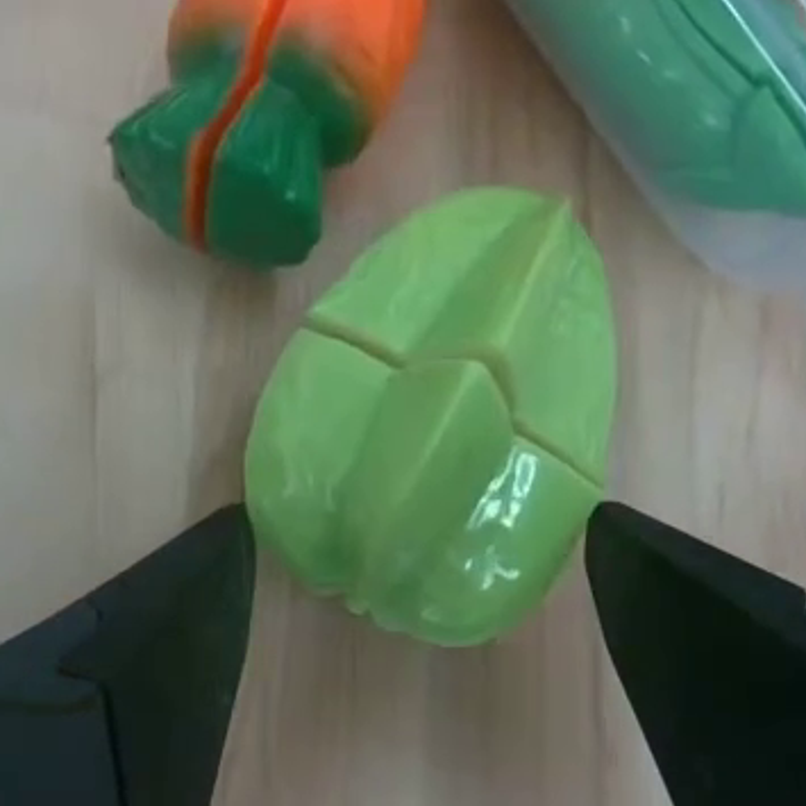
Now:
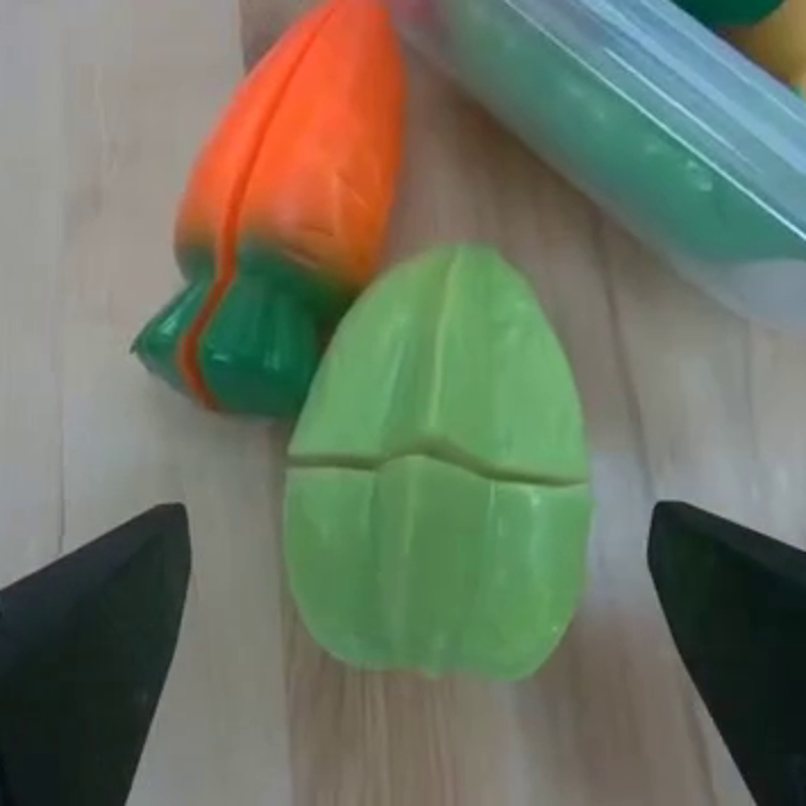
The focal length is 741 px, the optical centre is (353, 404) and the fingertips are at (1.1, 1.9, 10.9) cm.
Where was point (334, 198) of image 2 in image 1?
[386, 20]
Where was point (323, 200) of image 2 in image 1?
[377, 19]
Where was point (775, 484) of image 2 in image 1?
[699, 446]
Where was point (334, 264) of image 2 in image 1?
[366, 97]
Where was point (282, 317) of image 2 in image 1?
[303, 140]
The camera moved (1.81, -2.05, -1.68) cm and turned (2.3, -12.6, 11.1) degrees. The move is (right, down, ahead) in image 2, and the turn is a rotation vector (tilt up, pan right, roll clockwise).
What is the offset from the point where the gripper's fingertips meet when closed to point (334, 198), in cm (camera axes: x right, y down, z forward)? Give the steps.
Match in image 1: (386, 20)
Lens distortion: small
Corrected for the turn = (386, 20) rotated by (-2.3, 12.6, -11.1) degrees = (477, 34)
Shift in y = 34 - 198 = -164 px
Pixels from centre = 34 - 404 = -370 px
Depth = (focal length * move down - pixels from centre * move ahead) / shift = (741 * (-2.05) - (-370) * (-1.68)) / (-164) = (-1519.05 - 621.6) / (-164) = -2140.65 / (-164) = 13.1 cm
Right of the camera = (x - centre x) * depth / focal length = (334 - 353) * 13.1 / 741 = -0.3 cm
Down from the camera = (y - centre y) * depth / focal length = (198 - 404) * 13.1 / 741 = -3.6 cm
Offset = (right, down, depth) - fingertips = (-0.3, -3.6, 13.1) - (1.1, 1.9, 10.9) = (-1.4, -5.5, 2.2) cm
Would closing now pinch that exact spot? no
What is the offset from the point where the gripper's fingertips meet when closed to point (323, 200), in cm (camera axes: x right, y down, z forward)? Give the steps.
Match in image 1: (377, 19)
Lens distortion: small
Corrected for the turn = (377, 19) rotated by (-2.3, 12.6, -11.1) degrees = (468, 35)
Shift in y = 35 - 200 = -165 px
Pixels from centre = 35 - 404 = -369 px
Depth = (focal length * move down - pixels from centre * move ahead) / shift = (741 * (-2.05) - (-369) * (-1.68)) / (-165) = (-1519.05 - 619.92) / (-165) = -2138.97 / (-165) = 13.0 cm
Right of the camera = (x - centre x) * depth / focal length = (323 - 353) * 13.0 / 741 = -0.5 cm
Down from the camera = (y - centre y) * depth / focal length = (200 - 404) * 13.0 / 741 = -3.6 cm
Offset = (right, down, depth) - fingertips = (-0.5, -3.6, 13.0) - (1.1, 1.9, 10.9) = (-1.6, -5.5, 2.1) cm
Would closing now pinch that exact spot? no
